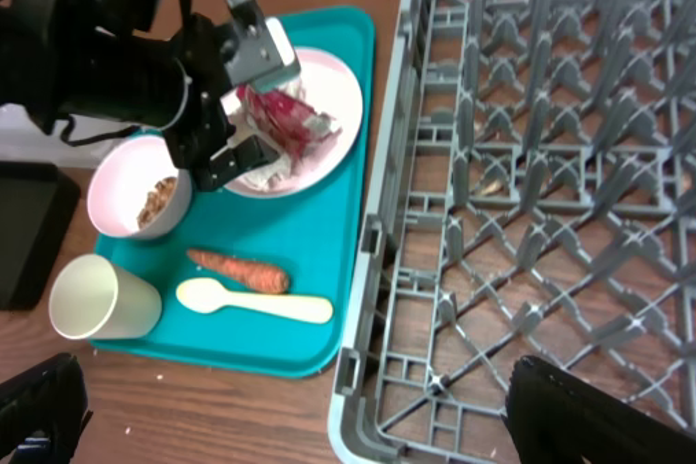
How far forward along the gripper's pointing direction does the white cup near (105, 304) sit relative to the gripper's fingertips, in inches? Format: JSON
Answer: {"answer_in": 11.0}
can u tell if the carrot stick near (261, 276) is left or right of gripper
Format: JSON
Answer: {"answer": "left"}
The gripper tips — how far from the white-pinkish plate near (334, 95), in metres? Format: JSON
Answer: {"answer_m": 0.423}
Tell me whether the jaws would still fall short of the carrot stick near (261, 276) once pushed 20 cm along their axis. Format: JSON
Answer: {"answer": true}
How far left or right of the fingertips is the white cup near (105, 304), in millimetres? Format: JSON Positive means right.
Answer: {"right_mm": -185}
